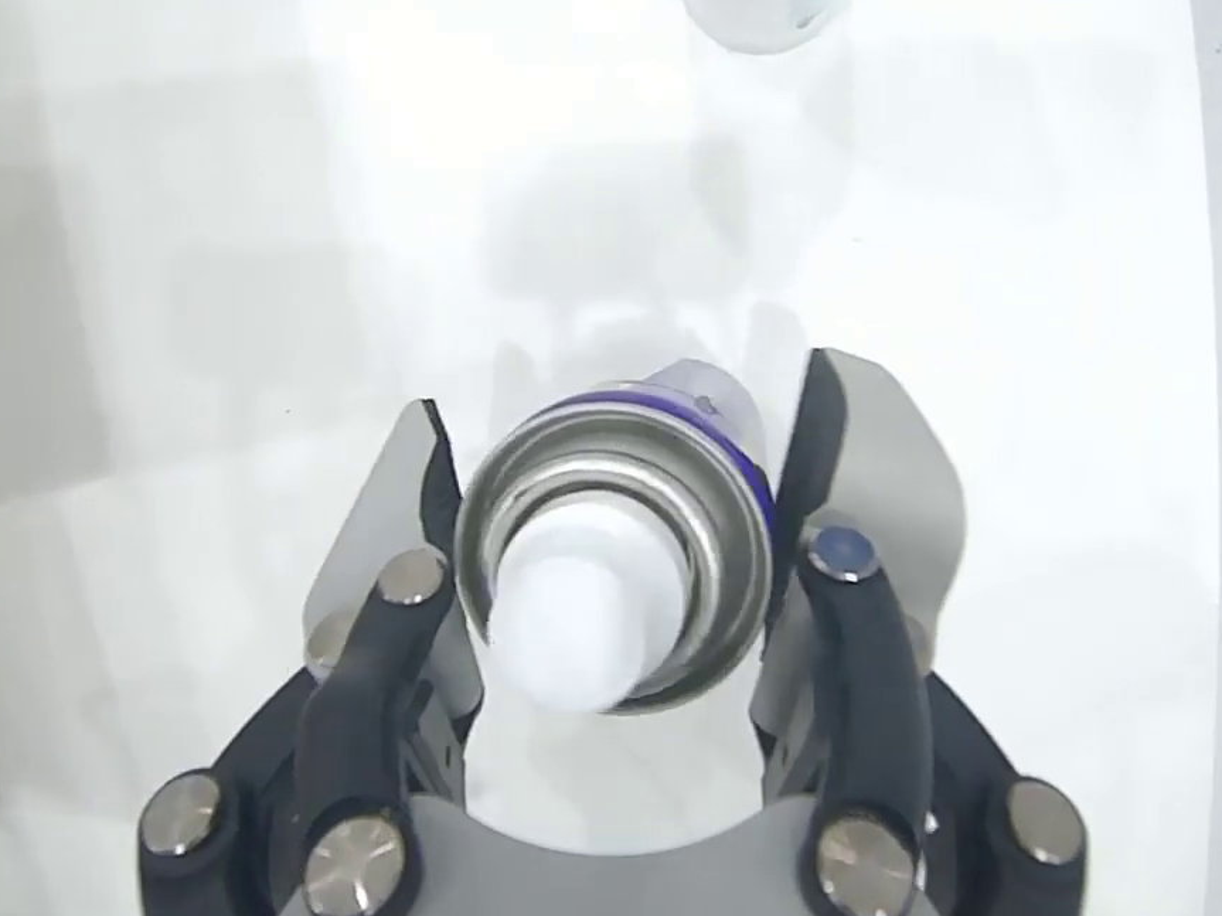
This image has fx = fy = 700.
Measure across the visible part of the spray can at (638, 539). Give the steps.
Actual span ≈ 4.3 cm
Edge pixels: (457, 568), (772, 518)
Span in the image = √((772 - 457)² + (568 - 518)²) = 319 px
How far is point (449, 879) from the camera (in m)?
0.061
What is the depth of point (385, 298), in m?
0.193
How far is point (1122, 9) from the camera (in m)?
0.153
